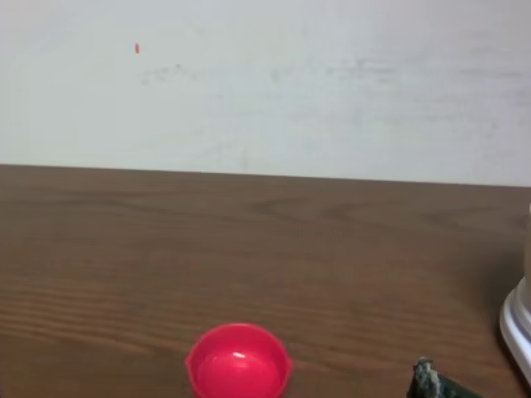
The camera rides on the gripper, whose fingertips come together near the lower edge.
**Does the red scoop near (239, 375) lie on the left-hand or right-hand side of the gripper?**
Should be right.

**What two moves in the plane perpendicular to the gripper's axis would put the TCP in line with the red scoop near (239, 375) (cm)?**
It's 2.4 cm right and 13.6 cm down in the gripper's frame.

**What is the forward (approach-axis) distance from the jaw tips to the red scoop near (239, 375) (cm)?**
Close to 15.1 cm.

